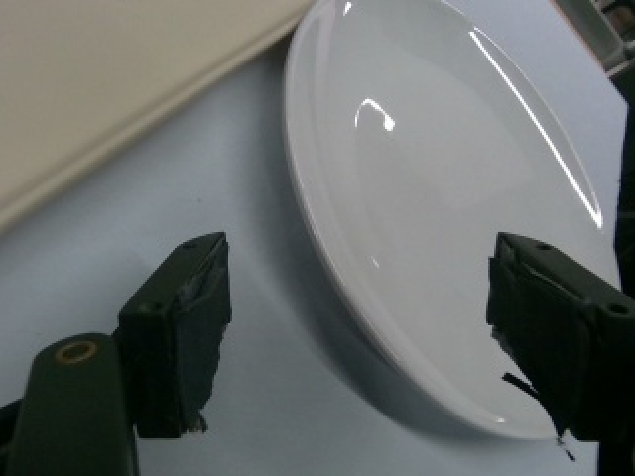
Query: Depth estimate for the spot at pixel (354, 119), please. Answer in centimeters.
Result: Around 17.0 cm
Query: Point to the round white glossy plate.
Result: (439, 187)
